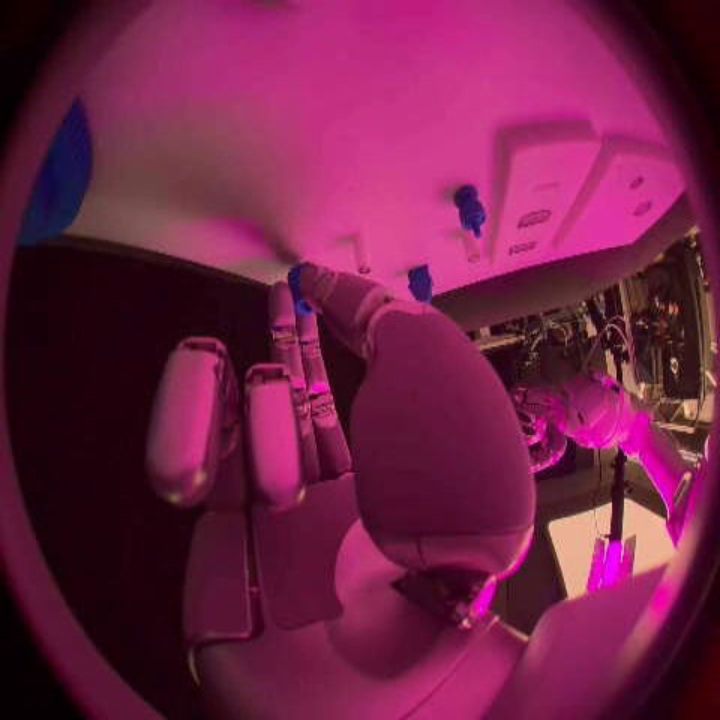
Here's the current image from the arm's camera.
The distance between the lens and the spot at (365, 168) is 7.1 cm.
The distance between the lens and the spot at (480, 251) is 14.1 cm.
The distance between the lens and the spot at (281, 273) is 13.7 cm.
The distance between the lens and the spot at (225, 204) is 7.0 cm.
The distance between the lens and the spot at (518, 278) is 19.9 cm.
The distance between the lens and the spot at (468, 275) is 18.7 cm.
